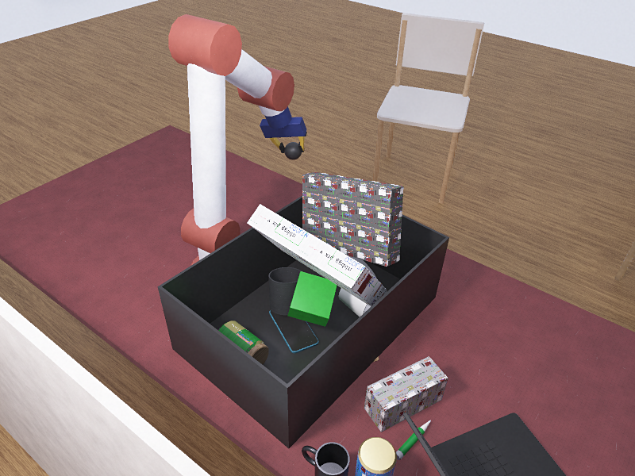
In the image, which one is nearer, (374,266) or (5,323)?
(5,323)

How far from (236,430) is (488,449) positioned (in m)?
0.544

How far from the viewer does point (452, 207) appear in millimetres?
2874

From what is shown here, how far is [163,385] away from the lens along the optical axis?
1.257 metres

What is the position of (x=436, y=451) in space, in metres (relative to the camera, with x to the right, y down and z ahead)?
(0.253, 0.452, 1.115)

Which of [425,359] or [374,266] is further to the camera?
[374,266]

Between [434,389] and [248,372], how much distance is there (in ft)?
1.368

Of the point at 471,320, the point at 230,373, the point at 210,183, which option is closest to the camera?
the point at 230,373

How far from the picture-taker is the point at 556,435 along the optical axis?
116.2cm

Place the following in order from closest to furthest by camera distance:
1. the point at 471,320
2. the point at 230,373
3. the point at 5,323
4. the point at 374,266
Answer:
the point at 5,323
the point at 230,373
the point at 471,320
the point at 374,266

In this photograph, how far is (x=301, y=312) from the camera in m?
1.265

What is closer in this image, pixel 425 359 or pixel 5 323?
pixel 5 323

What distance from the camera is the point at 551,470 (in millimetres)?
1090

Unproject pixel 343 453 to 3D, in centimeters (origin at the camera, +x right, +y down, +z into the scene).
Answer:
(5.2, 43.2, 105.6)

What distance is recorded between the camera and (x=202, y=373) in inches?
49.72

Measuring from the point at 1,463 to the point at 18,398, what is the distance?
0.728 meters

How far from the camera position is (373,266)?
5.150ft

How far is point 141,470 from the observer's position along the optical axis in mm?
772

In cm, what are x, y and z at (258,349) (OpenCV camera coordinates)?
(-13.8, 26.0, 123.1)

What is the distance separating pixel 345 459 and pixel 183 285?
53.1 centimetres

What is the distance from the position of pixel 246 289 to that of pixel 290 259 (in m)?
0.179

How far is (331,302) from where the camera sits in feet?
4.211

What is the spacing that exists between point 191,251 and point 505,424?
985 mm
